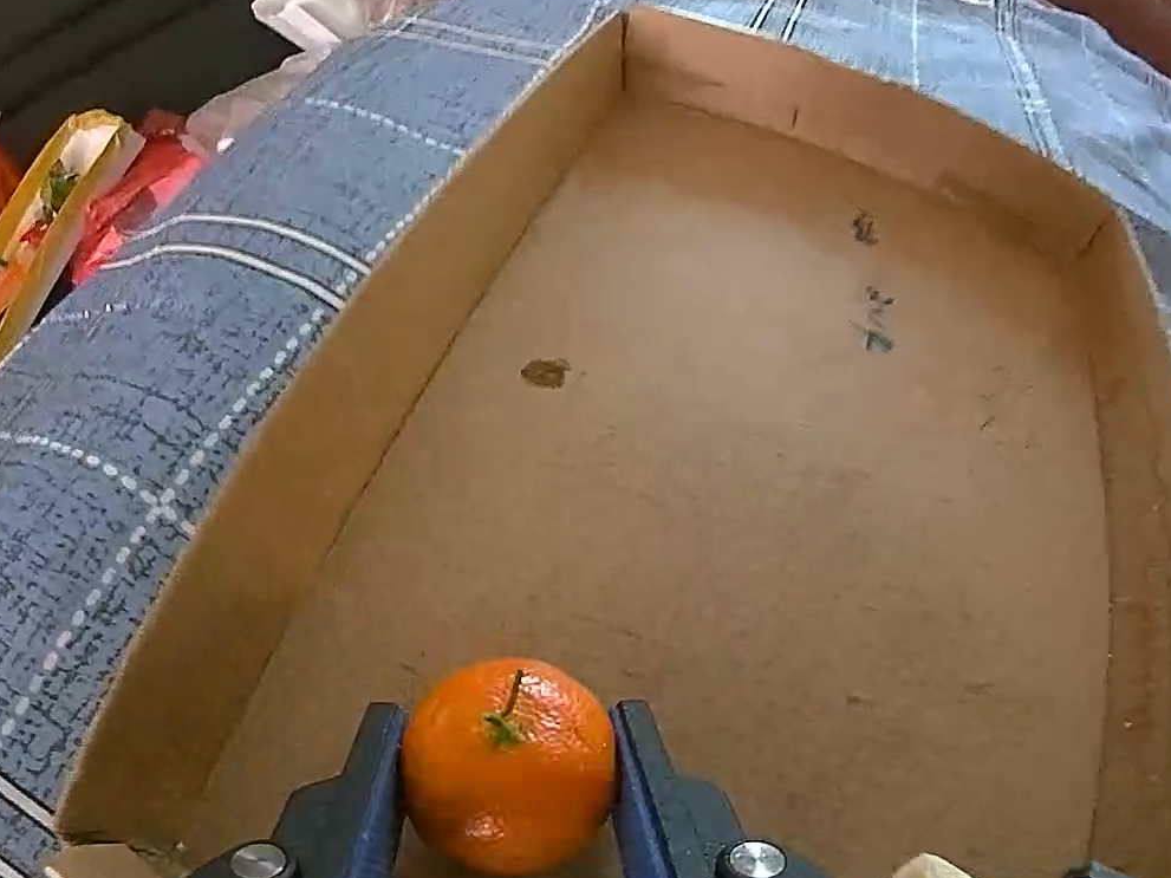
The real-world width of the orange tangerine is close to 3.2 centimeters.
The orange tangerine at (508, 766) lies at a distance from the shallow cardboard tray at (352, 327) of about 9.0 centimeters.
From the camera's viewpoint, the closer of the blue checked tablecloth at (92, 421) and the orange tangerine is the orange tangerine.
